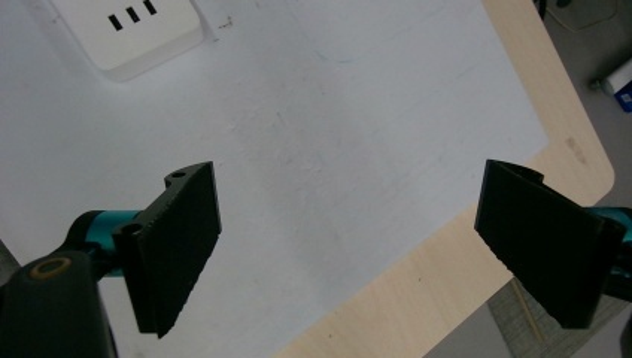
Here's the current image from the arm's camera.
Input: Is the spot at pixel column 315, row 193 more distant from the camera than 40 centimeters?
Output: no
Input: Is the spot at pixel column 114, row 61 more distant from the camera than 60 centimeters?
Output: no
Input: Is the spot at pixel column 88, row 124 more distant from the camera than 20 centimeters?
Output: yes
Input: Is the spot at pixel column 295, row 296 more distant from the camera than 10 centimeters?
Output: yes
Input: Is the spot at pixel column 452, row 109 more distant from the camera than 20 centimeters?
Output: yes
